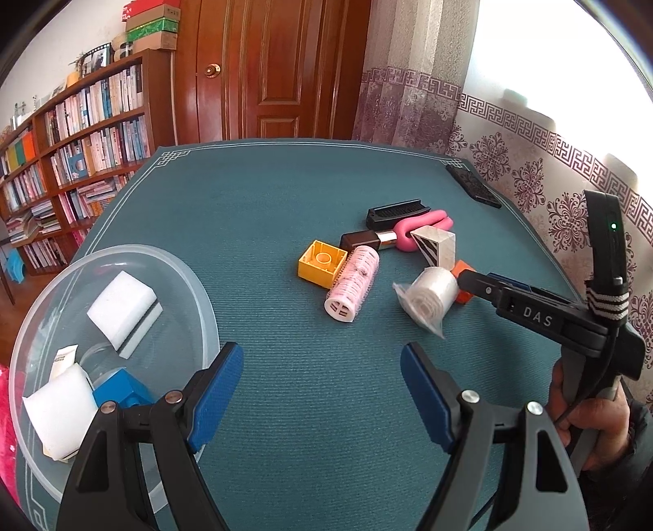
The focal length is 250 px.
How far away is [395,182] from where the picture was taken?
38.1cm

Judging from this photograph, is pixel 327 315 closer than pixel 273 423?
No

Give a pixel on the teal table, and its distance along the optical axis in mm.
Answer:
(286, 196), 313 mm

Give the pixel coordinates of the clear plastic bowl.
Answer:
(192, 280)

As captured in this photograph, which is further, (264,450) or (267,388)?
(267,388)

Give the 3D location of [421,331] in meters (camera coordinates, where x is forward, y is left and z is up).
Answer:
(0.194, -0.083, -0.043)

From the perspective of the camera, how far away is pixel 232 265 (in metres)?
0.223

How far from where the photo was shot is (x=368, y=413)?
0.482 feet

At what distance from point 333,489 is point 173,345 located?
14.9 centimetres

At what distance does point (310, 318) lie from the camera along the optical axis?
0.194m

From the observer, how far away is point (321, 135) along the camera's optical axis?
1.062m

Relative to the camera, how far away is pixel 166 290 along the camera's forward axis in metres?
0.173

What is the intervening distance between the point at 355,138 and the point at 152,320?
104.0 centimetres

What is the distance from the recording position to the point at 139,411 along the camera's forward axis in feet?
0.203

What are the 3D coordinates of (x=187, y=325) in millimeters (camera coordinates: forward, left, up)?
(164, 100, -34)

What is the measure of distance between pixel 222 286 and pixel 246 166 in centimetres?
25.8

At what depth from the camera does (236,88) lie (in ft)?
2.688

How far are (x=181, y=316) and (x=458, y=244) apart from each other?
1.029ft

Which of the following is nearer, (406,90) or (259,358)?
(259,358)
